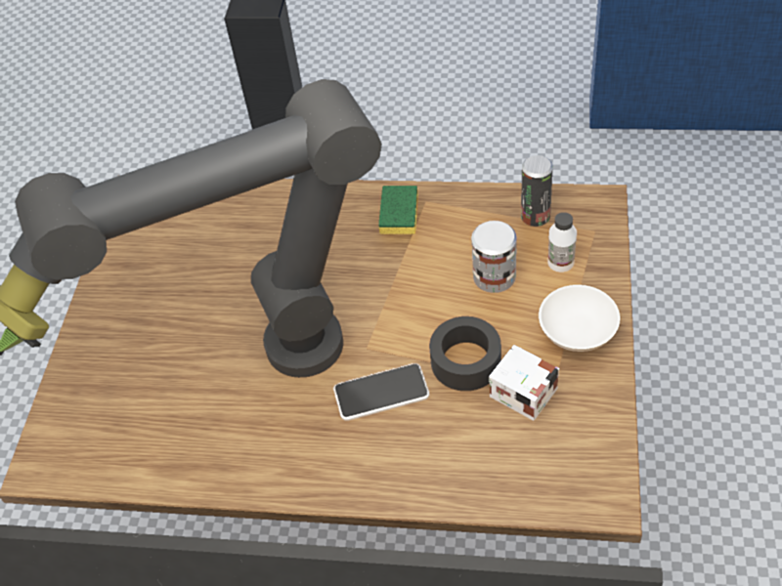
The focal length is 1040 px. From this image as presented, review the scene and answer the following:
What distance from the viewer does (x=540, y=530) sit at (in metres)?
1.512

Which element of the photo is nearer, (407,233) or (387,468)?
(387,468)

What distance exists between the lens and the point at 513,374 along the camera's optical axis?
1.605 m

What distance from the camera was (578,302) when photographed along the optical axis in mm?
1736

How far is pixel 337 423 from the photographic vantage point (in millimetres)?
1647

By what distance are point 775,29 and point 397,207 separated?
1417 mm

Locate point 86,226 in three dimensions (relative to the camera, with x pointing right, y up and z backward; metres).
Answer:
(-0.399, 0.088, -1.361)

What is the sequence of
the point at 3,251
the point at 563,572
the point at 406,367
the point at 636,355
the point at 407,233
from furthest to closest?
the point at 3,251, the point at 636,355, the point at 407,233, the point at 406,367, the point at 563,572

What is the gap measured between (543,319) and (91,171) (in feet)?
6.230

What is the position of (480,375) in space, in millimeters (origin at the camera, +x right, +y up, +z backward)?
(141, -130, -1635)

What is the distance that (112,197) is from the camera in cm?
138.0

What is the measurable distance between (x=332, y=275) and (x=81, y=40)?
2141 millimetres

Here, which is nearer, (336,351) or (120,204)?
(120,204)

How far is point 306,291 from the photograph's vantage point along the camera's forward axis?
157.6cm

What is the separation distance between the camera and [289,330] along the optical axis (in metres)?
1.609

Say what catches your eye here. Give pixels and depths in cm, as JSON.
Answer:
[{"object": "phone", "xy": [381, 392], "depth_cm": 166.7}, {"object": "sponge", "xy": [398, 210], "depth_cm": 188.7}]

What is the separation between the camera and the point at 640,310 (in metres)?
2.656

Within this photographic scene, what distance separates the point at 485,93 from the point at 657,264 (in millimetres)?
831
